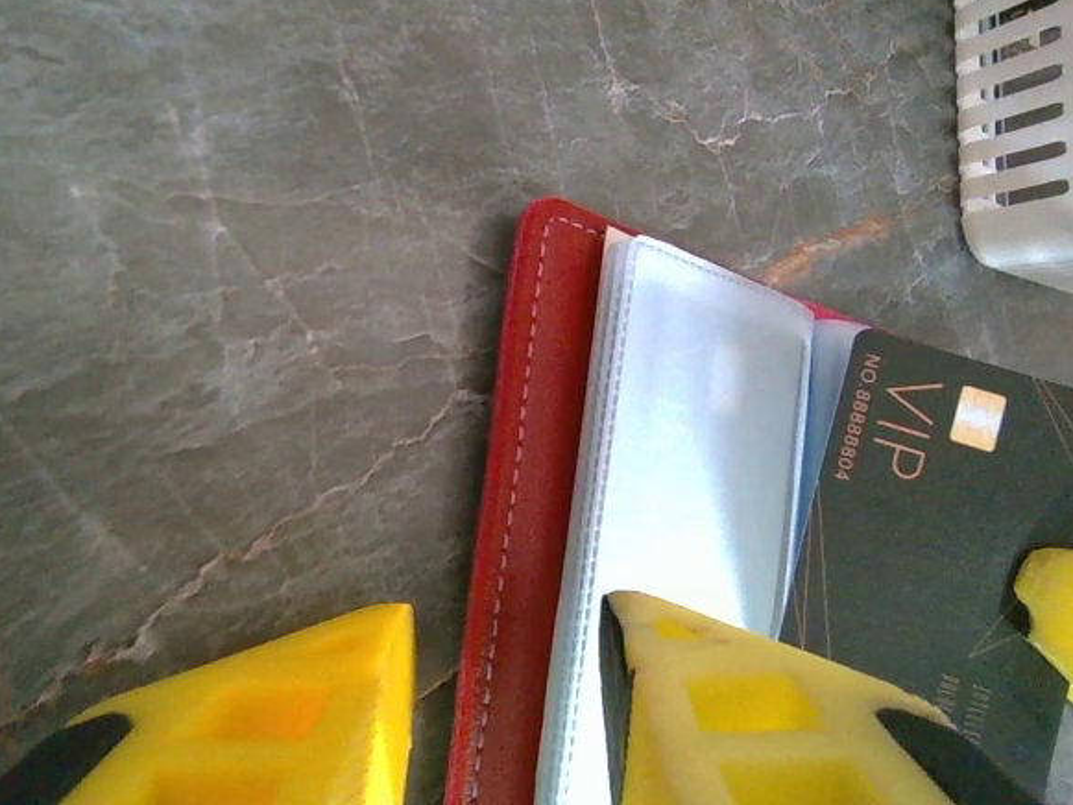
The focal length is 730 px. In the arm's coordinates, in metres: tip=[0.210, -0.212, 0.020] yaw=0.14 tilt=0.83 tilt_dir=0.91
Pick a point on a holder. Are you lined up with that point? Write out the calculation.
Holder: at (518, 473)
Spot straight below the gripper: (489, 623)
Gap right in the image: about 0.004 m
Gap up in the image: about 0.021 m
Image right, in the arm's axes = (cos(yaw), sin(yaw)) = (cos(0.14), sin(0.14)) = (0.990, 0.140)
Image up, in the arm's axes = (-sin(yaw), cos(yaw)) = (-0.140, 0.990)
Move = gap right * image right + gap up * image up = 0.004 * (0.990, 0.140) + 0.021 * (-0.140, 0.990) = (0.001, 0.021) m
Target = tip + move = (0.210, -0.212) + (0.001, 0.021) = (0.211, -0.191) m
Length of the move = sqrt(0.001^2 + 0.021^2) = 0.021 m
Lined up (within 0.02 m)? 0.021 >= 0.02, so no
